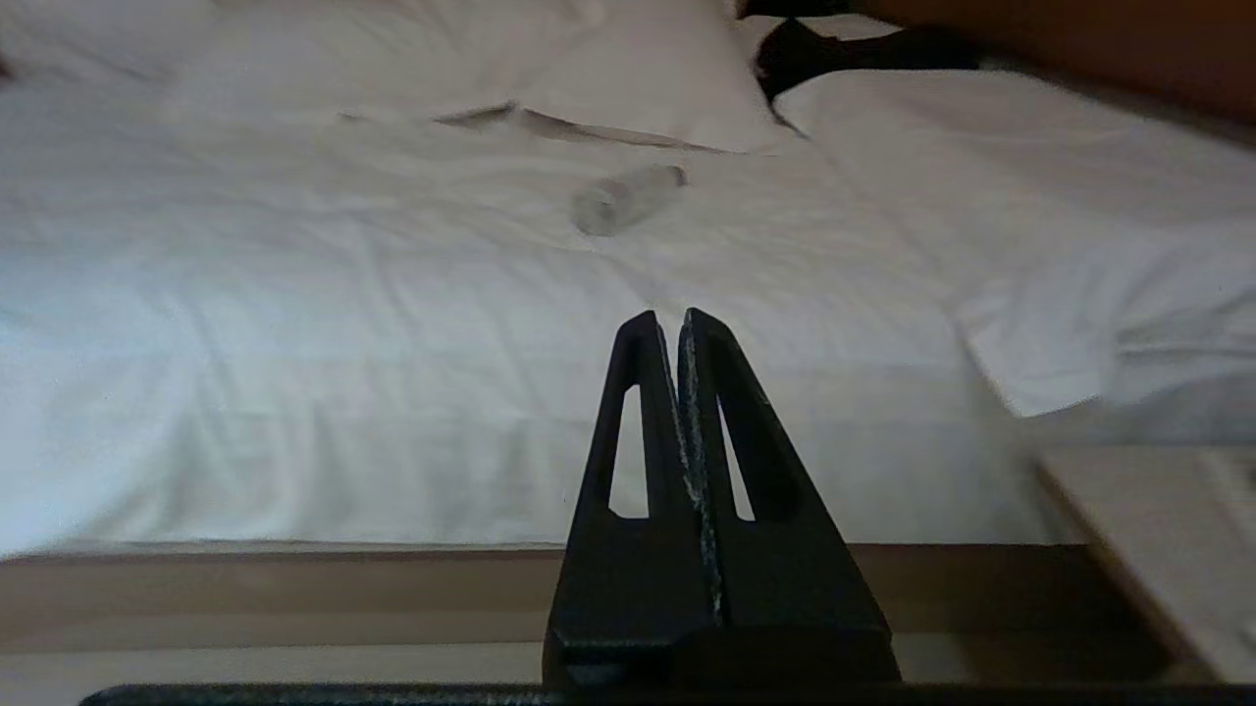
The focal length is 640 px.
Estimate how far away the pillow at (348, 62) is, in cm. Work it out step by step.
True size ≈ 59.8 cm
Edge pixels: (192, 62), (549, 62)
Apparent size = 549 - 192 = 357 px
Distance from the camera = focal length × true size / apparent size = 640 × 59.8 / 357 = 107.2 cm
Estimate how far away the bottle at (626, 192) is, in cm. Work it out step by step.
True size ≈ 5.7 cm
Edge pixels: (618, 176), (640, 219)
Apparent size = √((640 - 618)² + (219 - 176)²) = 48 px
Distance from the camera = focal length × true size / apparent size = 640 × 5.7 / 48 = 76.0 cm
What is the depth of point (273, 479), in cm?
61.5
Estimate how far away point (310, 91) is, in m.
1.057
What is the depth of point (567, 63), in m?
1.032
